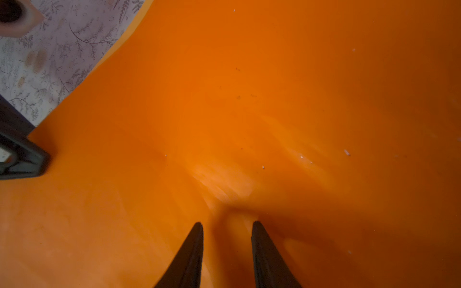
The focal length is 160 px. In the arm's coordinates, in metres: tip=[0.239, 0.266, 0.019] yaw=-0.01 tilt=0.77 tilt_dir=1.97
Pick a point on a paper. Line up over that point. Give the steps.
Paper: pixel (249, 99)
Going straight down, the gripper lands at: (229, 229)
Offset right in the picture ≈ 0.016 m
Offset up in the picture ≈ 0.076 m
Picture right, in the arm's axes = (cos(yaw), sin(yaw)) = (cos(-0.01), sin(-0.01)) = (1.000, -0.010)
Picture up, in the arm's axes = (-sin(yaw), cos(yaw)) = (0.010, 1.000)
Move = offset right × picture right + offset up × picture up = 0.016 × (1.000, -0.010) + 0.076 × (0.010, 1.000) = (0.017, 0.076) m
Goal = tip + move = (0.239, 0.266) + (0.017, 0.076) = (0.256, 0.342) m
Length of the move = √(0.017² + 0.076²) = 0.078 m
Already lined up (within 0.02 m)? 0.078 ≥ 0.02, so no
